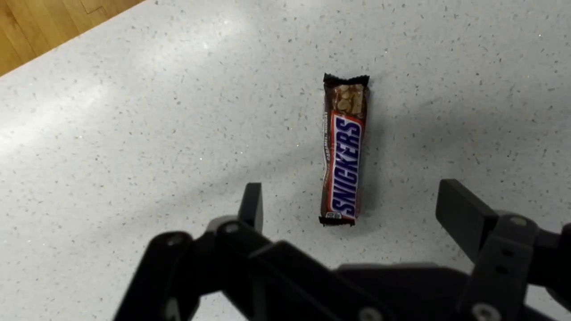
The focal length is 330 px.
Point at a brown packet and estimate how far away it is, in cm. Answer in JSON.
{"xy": [345, 90], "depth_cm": 24.0}
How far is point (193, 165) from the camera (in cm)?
27.8
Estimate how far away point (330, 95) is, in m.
0.245
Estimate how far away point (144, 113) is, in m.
0.271
